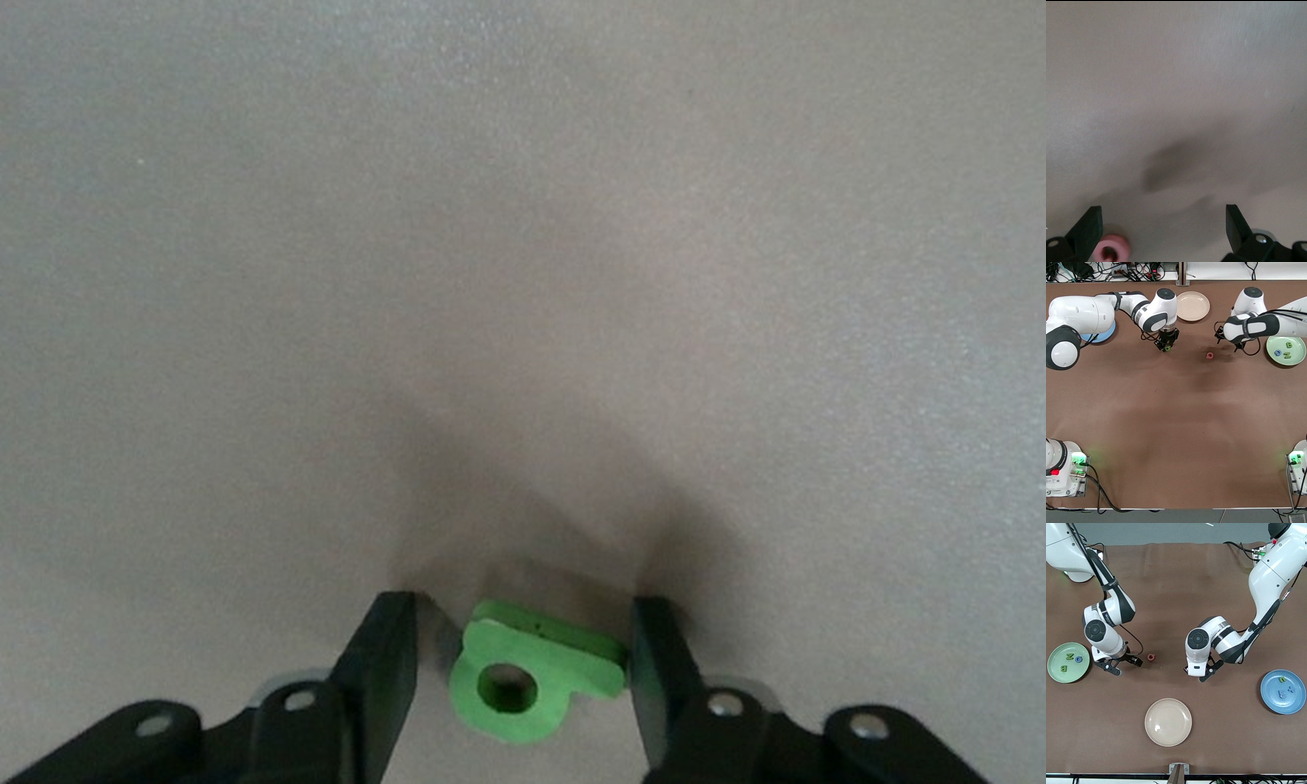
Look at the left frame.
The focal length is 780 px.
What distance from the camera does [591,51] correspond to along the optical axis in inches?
5.27

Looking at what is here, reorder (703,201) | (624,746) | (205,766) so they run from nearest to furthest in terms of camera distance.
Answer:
(205,766), (703,201), (624,746)

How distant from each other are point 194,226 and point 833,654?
0.148 meters

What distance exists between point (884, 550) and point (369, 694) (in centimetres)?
9.6

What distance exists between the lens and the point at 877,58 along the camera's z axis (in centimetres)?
12.8

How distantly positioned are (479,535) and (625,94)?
8.7 centimetres

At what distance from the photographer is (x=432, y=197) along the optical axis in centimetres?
14.3

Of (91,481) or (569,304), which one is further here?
(91,481)

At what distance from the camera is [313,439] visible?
0.155 m

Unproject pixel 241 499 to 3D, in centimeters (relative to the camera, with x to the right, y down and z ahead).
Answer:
(-5.6, 2.2, 15.9)

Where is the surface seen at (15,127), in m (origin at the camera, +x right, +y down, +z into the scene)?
(-0.097, -0.051, 0.152)

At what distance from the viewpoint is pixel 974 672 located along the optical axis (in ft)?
0.474

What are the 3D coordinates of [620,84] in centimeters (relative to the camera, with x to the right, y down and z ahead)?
(1.7, -5.4, 13.4)

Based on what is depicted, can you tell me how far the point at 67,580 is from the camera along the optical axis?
0.552 ft

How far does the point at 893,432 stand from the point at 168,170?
0.471 ft

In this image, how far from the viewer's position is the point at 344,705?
0.123 m

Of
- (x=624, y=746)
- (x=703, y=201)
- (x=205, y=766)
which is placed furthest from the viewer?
(x=624, y=746)

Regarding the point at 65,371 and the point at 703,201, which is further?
the point at 65,371

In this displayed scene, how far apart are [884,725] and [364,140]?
0.418ft

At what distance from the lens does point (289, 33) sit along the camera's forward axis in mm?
141

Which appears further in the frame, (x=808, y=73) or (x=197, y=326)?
(x=197, y=326)

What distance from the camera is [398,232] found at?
14.5 centimetres

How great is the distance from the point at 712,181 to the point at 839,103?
2.5 centimetres
